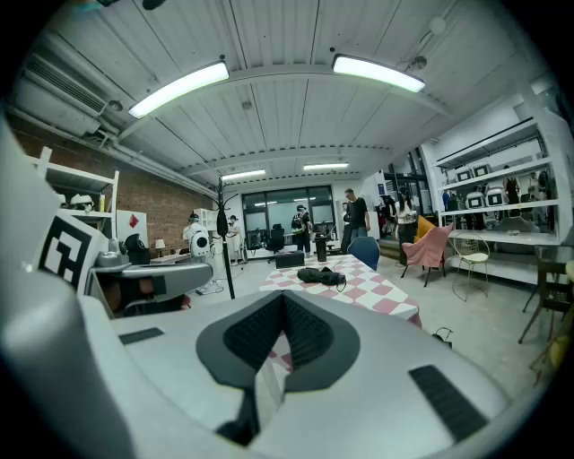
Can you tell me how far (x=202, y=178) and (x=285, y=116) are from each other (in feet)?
10.32

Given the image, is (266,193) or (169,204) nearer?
(169,204)

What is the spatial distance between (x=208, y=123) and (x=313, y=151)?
2.27 meters

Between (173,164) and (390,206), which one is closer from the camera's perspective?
(173,164)

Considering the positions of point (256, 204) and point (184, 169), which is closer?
point (184, 169)

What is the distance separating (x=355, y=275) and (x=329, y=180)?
14.662 feet

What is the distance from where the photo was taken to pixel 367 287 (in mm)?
485

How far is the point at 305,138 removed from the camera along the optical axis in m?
2.56

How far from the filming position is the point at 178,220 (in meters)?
3.03

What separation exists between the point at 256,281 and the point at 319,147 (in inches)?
131.36

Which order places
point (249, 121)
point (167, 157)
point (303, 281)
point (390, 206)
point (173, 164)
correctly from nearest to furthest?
1. point (303, 281)
2. point (249, 121)
3. point (167, 157)
4. point (173, 164)
5. point (390, 206)

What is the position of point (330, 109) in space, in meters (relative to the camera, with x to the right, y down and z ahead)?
(0.715, -1.892, 1.741)

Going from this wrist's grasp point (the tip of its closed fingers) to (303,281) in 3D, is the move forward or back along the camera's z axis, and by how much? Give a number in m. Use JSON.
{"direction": "forward", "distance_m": 0.547}

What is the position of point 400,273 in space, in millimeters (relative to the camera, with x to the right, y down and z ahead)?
(2077, 869, 1965)

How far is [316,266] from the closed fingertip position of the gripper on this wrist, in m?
0.83

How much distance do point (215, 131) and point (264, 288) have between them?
270.6 cm

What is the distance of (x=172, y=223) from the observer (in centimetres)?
283.3

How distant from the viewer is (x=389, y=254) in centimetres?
306.0

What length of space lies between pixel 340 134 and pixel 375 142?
1.03m

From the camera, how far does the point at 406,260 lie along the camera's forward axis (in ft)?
6.46

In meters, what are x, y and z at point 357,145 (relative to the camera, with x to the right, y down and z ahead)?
(1.751, -1.991, 2.832)

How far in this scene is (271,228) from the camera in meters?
4.54

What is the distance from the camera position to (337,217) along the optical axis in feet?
14.62

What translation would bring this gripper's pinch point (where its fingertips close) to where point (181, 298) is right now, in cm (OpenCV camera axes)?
(-10.4, 2.3, 0.6)

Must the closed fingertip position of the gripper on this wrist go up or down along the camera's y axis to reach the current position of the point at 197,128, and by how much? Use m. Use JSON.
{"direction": "up", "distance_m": 1.750}

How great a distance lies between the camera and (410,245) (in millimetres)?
1651

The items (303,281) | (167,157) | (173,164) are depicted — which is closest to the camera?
(303,281)
